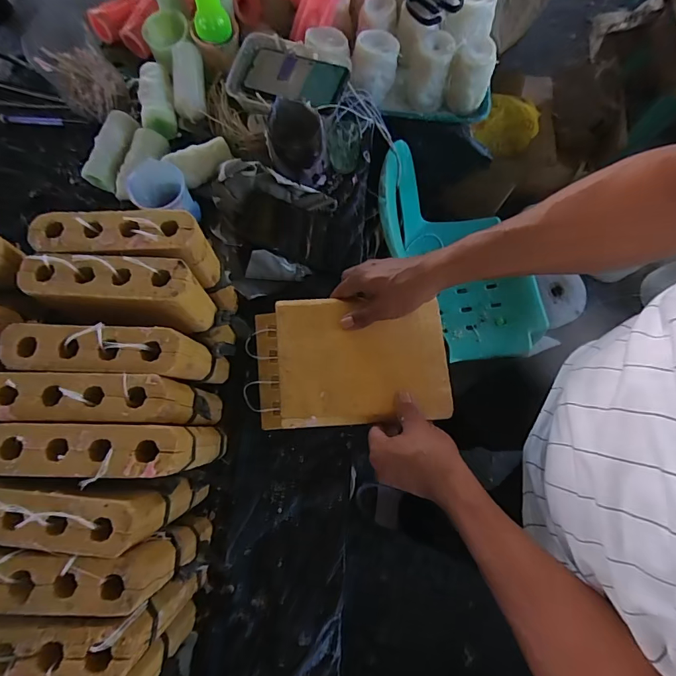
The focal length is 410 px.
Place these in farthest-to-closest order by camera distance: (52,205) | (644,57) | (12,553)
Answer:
(644,57)
(52,205)
(12,553)

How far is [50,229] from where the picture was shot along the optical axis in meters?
0.402

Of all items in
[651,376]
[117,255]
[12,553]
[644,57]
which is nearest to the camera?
[651,376]

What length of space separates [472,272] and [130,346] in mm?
347

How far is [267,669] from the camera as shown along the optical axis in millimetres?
479

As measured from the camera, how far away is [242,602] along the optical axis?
0.512 meters

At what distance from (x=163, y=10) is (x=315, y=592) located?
882 millimetres

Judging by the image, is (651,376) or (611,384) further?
(611,384)

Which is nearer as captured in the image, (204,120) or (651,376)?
(651,376)

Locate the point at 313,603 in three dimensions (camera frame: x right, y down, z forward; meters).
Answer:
(-0.030, 0.331, 0.509)

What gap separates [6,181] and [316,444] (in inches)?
24.63

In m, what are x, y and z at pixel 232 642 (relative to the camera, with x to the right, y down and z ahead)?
(-0.128, 0.369, 0.495)

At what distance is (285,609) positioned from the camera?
506mm

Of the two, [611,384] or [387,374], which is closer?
[611,384]

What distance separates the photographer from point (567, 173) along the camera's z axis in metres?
1.316

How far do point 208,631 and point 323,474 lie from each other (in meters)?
0.230

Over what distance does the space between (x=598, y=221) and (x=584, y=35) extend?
1.740 meters

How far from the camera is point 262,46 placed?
24.17 inches

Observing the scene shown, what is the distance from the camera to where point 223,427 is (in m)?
0.556

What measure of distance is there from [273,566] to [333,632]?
10.7 cm

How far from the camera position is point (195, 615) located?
50.9 cm

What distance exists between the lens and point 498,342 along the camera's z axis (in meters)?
0.965

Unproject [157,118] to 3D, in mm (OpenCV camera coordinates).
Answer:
(-263, -320, 595)
